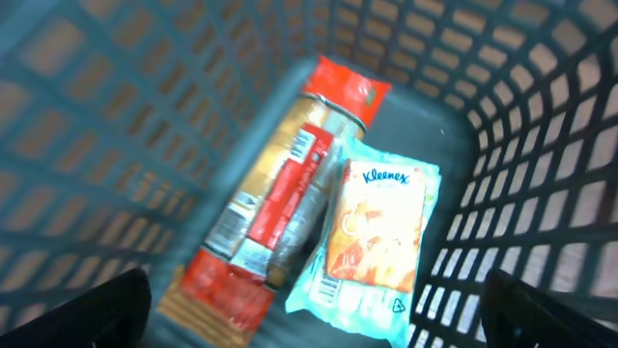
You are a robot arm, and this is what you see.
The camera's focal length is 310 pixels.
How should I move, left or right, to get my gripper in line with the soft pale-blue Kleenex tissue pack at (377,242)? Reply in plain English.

Easy: right.

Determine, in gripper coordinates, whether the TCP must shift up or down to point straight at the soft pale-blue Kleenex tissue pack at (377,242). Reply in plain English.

Move the gripper down.

